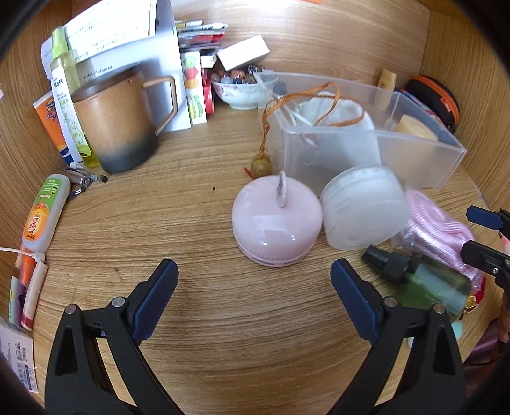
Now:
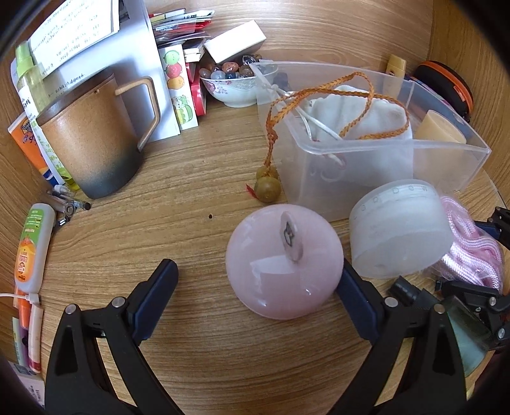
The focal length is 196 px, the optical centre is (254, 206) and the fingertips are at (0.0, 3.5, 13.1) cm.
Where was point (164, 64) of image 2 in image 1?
[183, 67]
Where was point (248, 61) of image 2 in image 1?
[253, 70]
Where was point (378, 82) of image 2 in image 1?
[369, 94]
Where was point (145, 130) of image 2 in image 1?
[162, 120]
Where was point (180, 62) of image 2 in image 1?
[196, 66]
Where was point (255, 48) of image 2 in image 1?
[259, 59]
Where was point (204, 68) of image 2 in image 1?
[215, 74]
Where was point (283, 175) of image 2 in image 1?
[274, 162]
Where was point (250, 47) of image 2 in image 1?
[255, 58]
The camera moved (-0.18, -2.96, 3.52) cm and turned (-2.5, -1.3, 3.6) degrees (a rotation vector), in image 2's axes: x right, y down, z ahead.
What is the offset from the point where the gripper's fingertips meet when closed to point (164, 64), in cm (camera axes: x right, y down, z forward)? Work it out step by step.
Same point in image 1: (183, 67)
Lens distortion: too large to triangulate
Depth ≈ 15.2 cm
Right of the camera ≈ -9.6 cm
Down from the camera ≈ -15.1 cm
From the fingertips = (right, down, depth) − fingertips = (-9.6, -15.1, 15.2) − (0.0, 3.5, 13.1) = (-9.6, -18.6, 2.1) cm
Between the fingers? no
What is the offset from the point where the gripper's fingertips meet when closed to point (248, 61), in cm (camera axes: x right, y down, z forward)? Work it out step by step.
Same point in image 1: (253, 70)
Lens distortion: too large to triangulate
Depth ≈ 19.9 cm
Right of the camera ≈ -0.8 cm
Down from the camera ≈ -18.4 cm
From the fingertips = (right, down, depth) − fingertips = (-0.8, -18.4, 19.9) − (0.0, 3.5, 13.1) = (-0.8, -21.9, 6.8) cm
Between the fingers? no
